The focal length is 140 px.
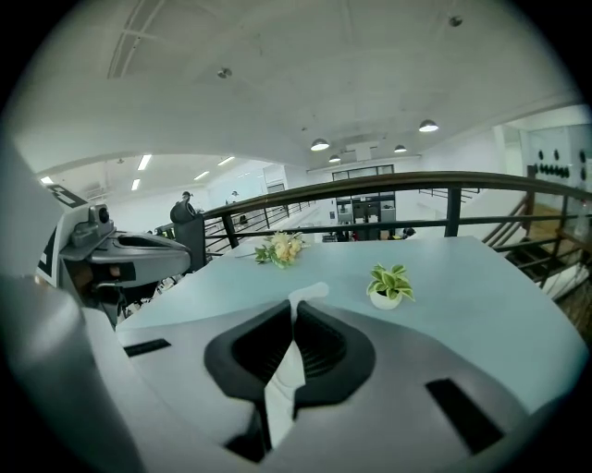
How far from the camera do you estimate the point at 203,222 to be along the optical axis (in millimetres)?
890

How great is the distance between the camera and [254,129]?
3091 millimetres

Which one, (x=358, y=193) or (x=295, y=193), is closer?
(x=358, y=193)

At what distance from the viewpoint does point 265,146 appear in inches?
145.31

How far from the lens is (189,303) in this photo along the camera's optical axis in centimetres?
33.4

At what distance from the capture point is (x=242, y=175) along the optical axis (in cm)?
559.0

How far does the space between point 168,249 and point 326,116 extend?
5.079m

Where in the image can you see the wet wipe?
(285, 374)

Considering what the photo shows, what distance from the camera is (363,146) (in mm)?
4832

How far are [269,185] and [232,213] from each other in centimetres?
504.2

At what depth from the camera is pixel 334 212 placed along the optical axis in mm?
7119

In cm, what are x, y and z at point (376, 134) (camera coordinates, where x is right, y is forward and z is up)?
(309.2, 435.3, 390.1)

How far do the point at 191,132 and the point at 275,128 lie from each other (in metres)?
2.630

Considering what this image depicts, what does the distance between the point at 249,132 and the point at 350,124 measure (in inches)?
134.91

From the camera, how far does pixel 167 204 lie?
173.13 inches

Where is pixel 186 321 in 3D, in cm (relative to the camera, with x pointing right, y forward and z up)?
(-28.1, 26.7, -22.2)

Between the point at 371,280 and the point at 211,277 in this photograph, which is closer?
the point at 371,280
